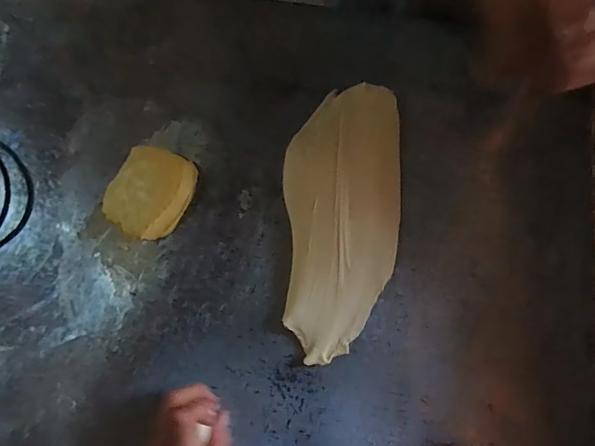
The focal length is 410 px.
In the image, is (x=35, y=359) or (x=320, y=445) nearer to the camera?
(x=320, y=445)

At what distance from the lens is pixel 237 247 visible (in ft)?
1.616

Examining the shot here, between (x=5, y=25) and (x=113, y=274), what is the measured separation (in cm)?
38.2

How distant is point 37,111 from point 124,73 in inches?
4.61

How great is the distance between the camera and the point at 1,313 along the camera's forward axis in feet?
1.660

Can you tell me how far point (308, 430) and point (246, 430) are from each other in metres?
0.065

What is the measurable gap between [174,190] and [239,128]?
11.5 centimetres

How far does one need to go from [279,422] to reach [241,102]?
1.271 feet

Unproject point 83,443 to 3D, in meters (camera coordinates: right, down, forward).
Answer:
(-0.215, 0.228, 0.448)

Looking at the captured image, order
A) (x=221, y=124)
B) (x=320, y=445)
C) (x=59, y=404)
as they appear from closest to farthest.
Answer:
(x=320, y=445)
(x=59, y=404)
(x=221, y=124)

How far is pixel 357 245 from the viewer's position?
18.30 inches

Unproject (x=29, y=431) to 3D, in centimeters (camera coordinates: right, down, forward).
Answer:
(-27.6, 22.1, 46.4)

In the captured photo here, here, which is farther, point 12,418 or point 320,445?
point 12,418

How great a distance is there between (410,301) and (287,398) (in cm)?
17.0

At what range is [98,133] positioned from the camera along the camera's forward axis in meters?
0.562

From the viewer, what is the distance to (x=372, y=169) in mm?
490

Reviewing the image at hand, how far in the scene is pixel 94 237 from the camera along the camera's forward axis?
516mm

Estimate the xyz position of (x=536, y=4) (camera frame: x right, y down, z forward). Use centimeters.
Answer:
(18.0, -16.4, 29.6)

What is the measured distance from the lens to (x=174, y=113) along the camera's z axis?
56.3cm

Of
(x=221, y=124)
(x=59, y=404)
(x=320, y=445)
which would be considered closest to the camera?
(x=320, y=445)

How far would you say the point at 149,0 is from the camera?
2.041ft

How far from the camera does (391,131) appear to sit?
0.508 metres

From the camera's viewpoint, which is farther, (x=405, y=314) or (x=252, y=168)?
(x=252, y=168)
